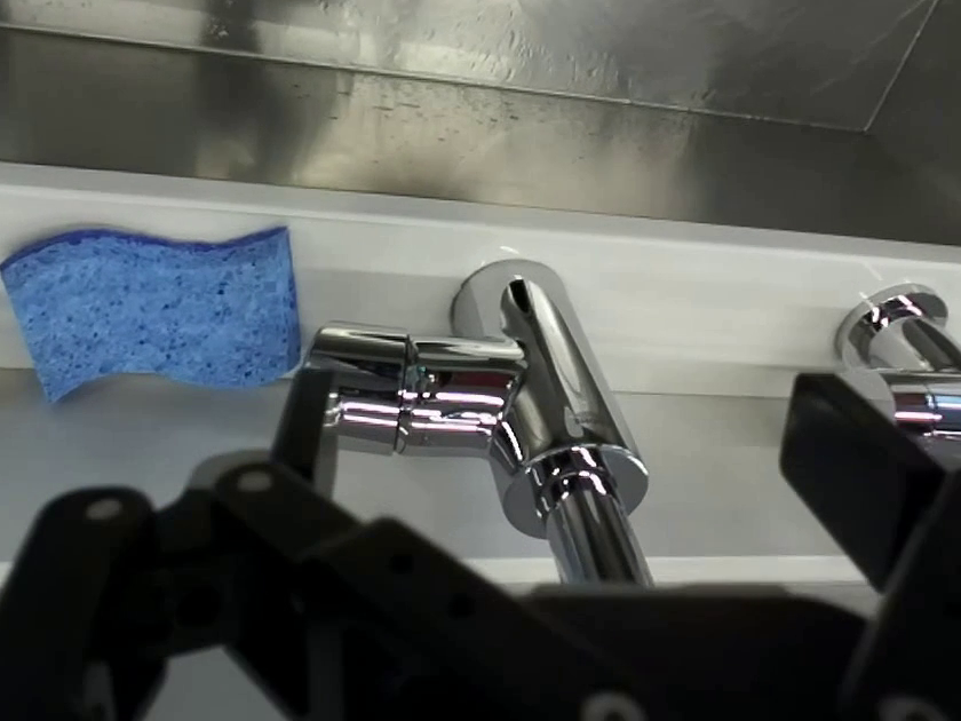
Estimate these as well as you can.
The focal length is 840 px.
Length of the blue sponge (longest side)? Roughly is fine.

11 centimeters.

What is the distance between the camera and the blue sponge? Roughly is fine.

33 centimeters.

